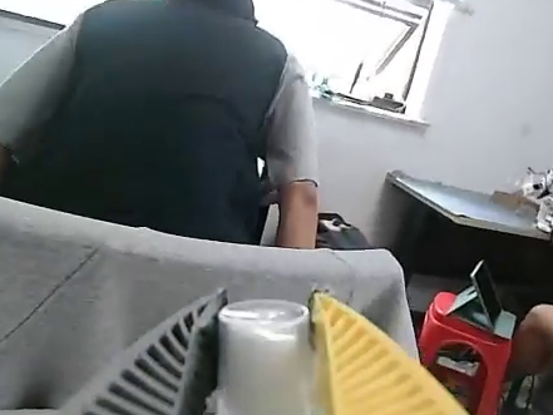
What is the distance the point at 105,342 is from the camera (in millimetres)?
521

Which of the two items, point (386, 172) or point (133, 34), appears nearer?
point (133, 34)

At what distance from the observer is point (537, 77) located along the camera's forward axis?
275.8 cm

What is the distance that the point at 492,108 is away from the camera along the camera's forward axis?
9.057 ft

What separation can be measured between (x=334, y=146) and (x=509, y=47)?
3.197 feet

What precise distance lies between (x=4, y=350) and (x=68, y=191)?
30.7 cm

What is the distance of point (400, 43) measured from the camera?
261.5 cm

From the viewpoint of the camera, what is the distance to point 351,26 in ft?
8.37

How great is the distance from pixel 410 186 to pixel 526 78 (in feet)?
2.75

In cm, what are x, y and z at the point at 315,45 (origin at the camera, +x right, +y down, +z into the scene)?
(17.7, -73.5, 254.6)

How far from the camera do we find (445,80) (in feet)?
8.76

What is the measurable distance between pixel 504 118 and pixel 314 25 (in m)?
1.07

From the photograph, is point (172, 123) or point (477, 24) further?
point (477, 24)

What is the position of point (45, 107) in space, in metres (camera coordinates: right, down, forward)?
(-0.325, -0.142, 0.802)

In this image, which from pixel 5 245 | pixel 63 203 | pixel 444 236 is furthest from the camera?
pixel 444 236

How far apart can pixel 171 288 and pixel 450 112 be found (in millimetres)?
2454

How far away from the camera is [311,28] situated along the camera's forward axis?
2520 mm

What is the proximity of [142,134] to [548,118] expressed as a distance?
8.567 ft

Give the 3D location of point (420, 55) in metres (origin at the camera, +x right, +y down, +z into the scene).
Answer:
(0.677, -0.712, 2.627)

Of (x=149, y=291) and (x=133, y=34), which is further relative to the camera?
(x=133, y=34)

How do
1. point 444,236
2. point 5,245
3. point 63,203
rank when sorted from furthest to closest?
1. point 444,236
2. point 63,203
3. point 5,245

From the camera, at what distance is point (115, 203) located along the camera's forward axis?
773 mm

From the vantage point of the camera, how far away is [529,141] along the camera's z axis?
2851mm
